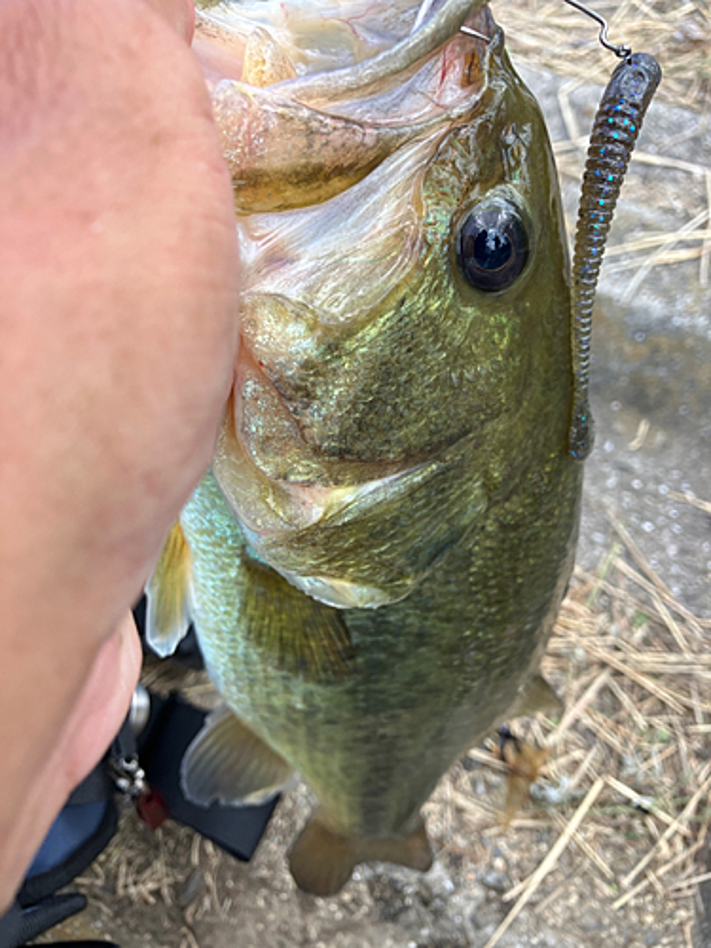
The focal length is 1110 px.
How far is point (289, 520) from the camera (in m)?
0.211
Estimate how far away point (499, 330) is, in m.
0.207
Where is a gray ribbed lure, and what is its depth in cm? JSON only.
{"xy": [601, 209], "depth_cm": 20.1}
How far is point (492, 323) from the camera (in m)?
0.206
